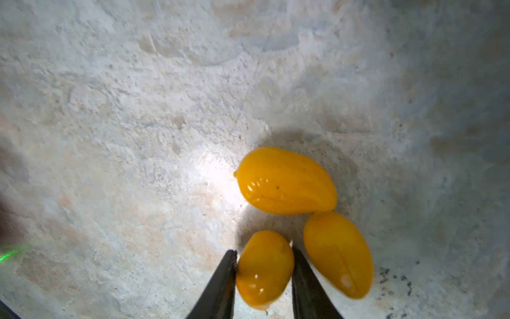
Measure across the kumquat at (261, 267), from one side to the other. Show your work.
True size ≈ 2.4 cm
Edge pixels: (240, 257), (288, 282)
Size in pixels = sqrt((288 - 240)^2 + (282 - 257)^2) = 54 px
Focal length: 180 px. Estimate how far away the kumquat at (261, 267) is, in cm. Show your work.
Distance = focal length * true size / size in pixels = 180 * 2.4 / 54 = 8.0 cm
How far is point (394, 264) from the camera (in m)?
0.087
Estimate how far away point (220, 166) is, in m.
0.091
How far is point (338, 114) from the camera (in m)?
0.075
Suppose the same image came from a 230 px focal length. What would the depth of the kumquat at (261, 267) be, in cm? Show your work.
Distance = focal length * true size / size in pixels = 230 * 2.4 / 54 = 10.2 cm
